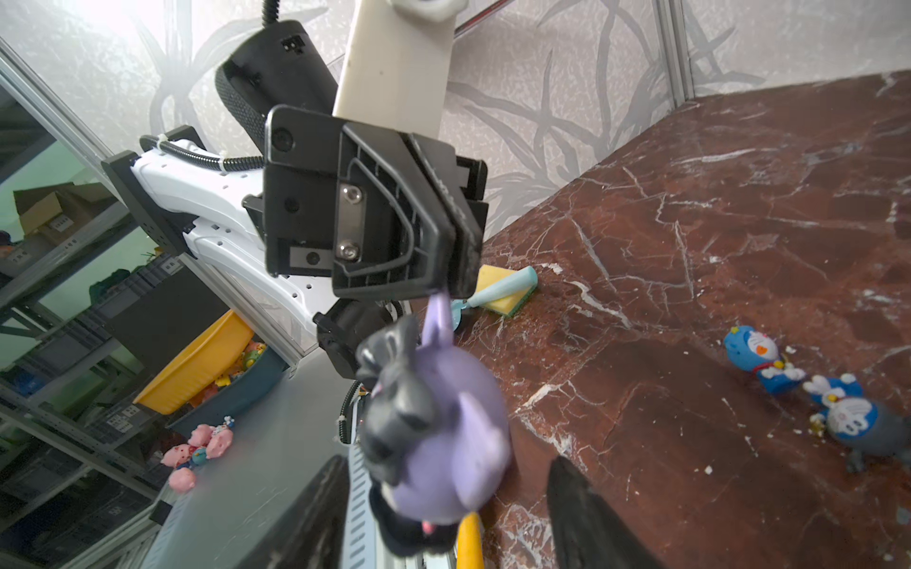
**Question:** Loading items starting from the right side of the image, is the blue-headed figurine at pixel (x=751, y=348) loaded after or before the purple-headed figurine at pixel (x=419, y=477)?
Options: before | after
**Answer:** before

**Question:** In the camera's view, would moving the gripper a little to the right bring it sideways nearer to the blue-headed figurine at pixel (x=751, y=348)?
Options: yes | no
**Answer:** yes

